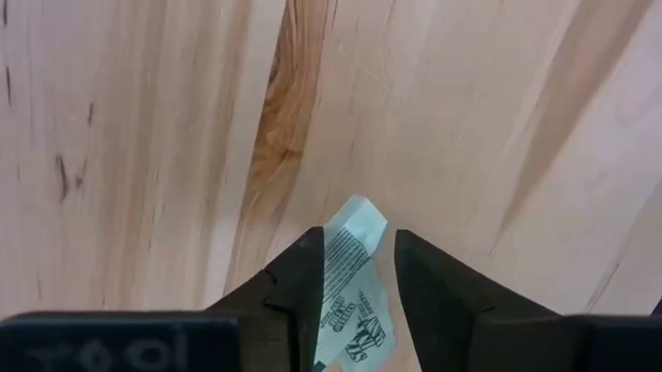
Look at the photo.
Is the surface at (284, 97) nearer to the camera than the green-and-white Stevia sachet at pixel (352, 287), or the other way round? Use a full sentence. Checking the green-and-white Stevia sachet at pixel (352, 287) against the surface at (284, 97), the one with less depth is the surface at (284, 97).
Let me know the depth of the surface at (582, 174). Use centimeters. Use a full sentence. The z-distance from the camera to the surface at (582, 174) is 15.0 cm.
How far off is the surface at (623, 45) from whoever took this picture? Use centimeters. Use a full sentence. From the lens, the surface at (623, 45) is about 13.0 cm away.
So how far away from us is the surface at (80, 249) in this picture? Use centimeters. Use a full sentence. The z-distance from the camera to the surface at (80, 249) is 10.8 cm.
Say the depth of the surface at (259, 211). Use centimeters. Tell me briefly. The surface at (259, 211) is at a depth of 11.9 cm.
Checking: how far is the surface at (622, 235) from my camera right now? Use centimeters. Use a full sentence. In this image, the depth of the surface at (622, 235) is roughly 17.1 cm.
I want to know how far the surface at (637, 267) is from the green-and-white Stevia sachet at pixel (352, 287). Use centimeters. Use a full sentence. Going straight from the surface at (637, 267) to the green-and-white Stevia sachet at pixel (352, 287) covers 17.1 cm.
